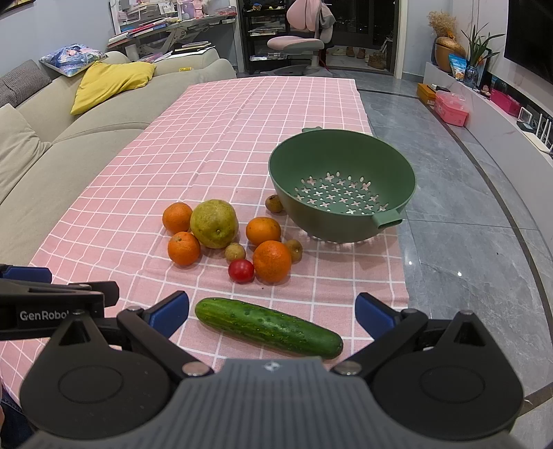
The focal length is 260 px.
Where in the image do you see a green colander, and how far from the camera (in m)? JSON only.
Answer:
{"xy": [340, 180], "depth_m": 0.419}

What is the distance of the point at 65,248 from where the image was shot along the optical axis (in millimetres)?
364

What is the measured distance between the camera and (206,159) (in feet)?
1.630

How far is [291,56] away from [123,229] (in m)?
2.636

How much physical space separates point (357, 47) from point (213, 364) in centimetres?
428.1

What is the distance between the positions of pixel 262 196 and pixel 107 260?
269 mm

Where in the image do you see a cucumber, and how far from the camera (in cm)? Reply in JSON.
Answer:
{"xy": [268, 326], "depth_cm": 23.2}

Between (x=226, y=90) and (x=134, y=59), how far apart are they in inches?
52.19

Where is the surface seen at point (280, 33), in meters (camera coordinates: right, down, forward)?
(0.065, -2.033, 2.058)

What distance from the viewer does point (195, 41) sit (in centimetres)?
215.8

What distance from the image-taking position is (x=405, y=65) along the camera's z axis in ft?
6.999

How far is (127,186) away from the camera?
46.6 cm

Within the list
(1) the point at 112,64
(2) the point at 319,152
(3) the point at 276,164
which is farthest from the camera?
(1) the point at 112,64

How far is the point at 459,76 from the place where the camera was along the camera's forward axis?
4.602 ft

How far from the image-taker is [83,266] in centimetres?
33.4

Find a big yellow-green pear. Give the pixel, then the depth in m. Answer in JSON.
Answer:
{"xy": [214, 223], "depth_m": 0.300}

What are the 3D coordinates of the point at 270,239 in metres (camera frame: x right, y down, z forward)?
(-0.005, 0.008, 0.316)

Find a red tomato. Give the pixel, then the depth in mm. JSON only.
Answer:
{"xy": [240, 270], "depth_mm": 297}

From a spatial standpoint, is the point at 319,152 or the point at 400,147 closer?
the point at 319,152

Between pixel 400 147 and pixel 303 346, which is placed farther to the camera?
pixel 400 147

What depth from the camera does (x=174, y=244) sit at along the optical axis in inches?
12.19
